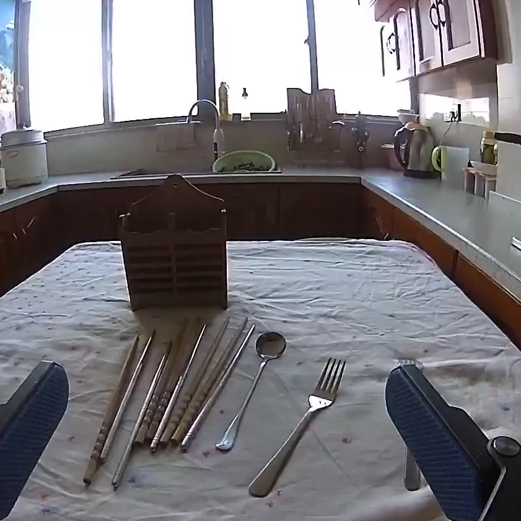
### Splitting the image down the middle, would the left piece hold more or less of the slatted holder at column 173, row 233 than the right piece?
More

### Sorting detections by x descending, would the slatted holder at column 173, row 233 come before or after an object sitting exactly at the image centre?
After

